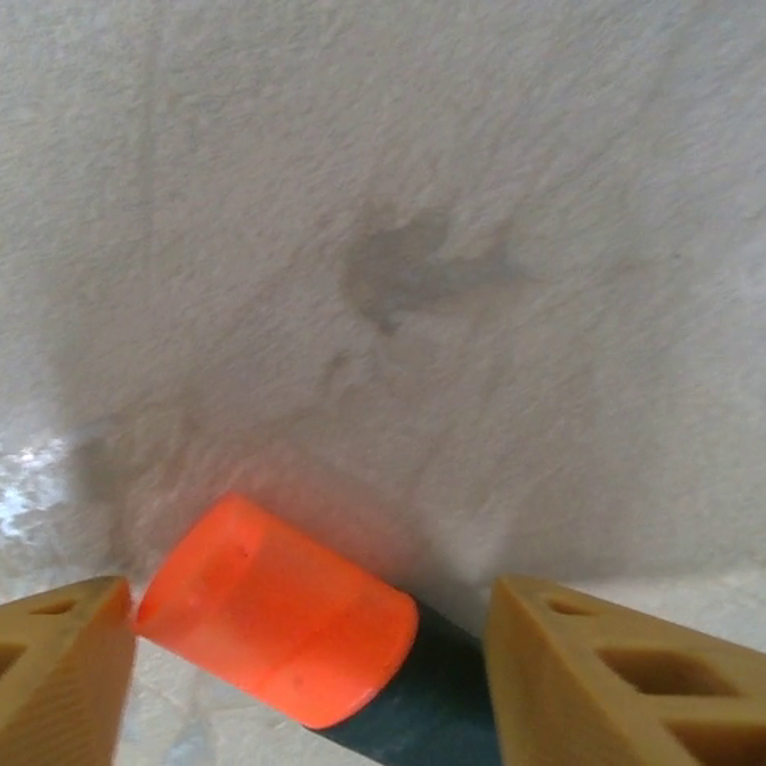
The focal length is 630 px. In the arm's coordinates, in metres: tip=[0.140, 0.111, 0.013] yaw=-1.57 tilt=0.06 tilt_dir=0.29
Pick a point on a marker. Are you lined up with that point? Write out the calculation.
Marker: at (249, 599)
Spot straight below the gripper: (312, 605)
Offset right in the picture ≈ -0.008 m
Offset up in the picture ≈ 0.008 m
Picture right, in the arm's axes = (cos(yaw), sin(yaw)) = (cos(-1.57), sin(-1.57)) = (0.001, -1.000)
Picture up, in the arm's axes = (-sin(yaw), cos(yaw)) = (1.000, 0.001)
Move = offset right * picture right + offset up * picture up = -0.008 * (0.001, -1.000) + 0.008 * (1.000, 0.001) = (0.008, 0.008) m
New position = tip + move = (0.140, 0.111) + (0.008, 0.008) = (0.148, 0.119) m
Length of the move = sqrt(0.008^2 + 0.008^2) = 0.011 m
Lined up (within 0.02 m)? 0.011 < 0.02, so yes
